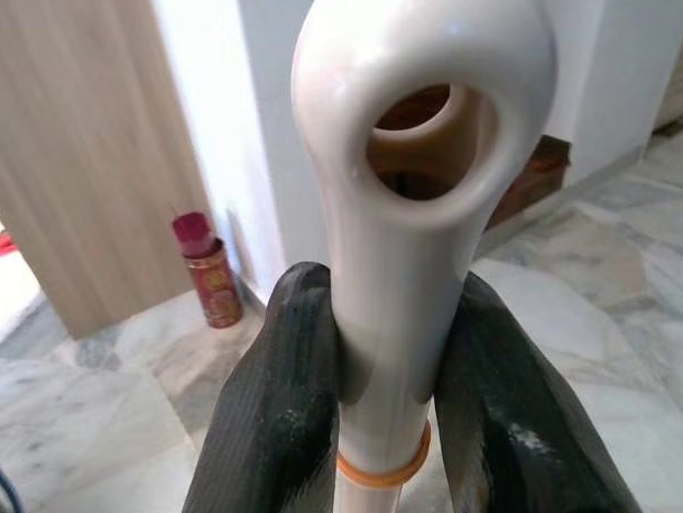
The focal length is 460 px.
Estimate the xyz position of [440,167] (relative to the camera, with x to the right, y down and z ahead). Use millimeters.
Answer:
(14, -12, 63)

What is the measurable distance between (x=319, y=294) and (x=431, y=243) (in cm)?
2.6

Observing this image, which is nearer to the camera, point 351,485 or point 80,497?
point 351,485

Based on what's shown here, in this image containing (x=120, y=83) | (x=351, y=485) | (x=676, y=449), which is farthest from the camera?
(x=120, y=83)

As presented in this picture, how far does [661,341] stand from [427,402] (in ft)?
3.887

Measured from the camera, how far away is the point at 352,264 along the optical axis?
0.213 ft

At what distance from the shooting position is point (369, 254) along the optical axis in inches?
2.44

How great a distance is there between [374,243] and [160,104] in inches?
44.22

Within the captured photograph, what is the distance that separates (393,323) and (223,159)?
956 millimetres

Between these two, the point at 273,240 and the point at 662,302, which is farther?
the point at 662,302

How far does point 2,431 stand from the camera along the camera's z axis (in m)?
0.979

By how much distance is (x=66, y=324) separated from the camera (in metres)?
1.159

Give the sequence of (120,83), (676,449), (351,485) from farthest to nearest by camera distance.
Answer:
(120,83), (676,449), (351,485)

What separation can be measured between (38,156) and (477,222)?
1.126m

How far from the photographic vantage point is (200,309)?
4.117 ft

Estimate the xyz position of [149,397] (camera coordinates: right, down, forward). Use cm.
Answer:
(-42.6, 31.5, 101.9)

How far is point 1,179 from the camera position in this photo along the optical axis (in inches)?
37.04

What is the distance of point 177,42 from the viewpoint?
904 millimetres

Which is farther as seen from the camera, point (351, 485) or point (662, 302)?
point (662, 302)

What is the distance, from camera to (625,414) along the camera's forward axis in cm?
88.5

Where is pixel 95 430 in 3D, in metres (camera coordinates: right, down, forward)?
(-0.514, 0.365, 0.961)

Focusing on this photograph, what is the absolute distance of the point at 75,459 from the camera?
90.8 centimetres

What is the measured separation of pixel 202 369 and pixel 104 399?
21.6 cm
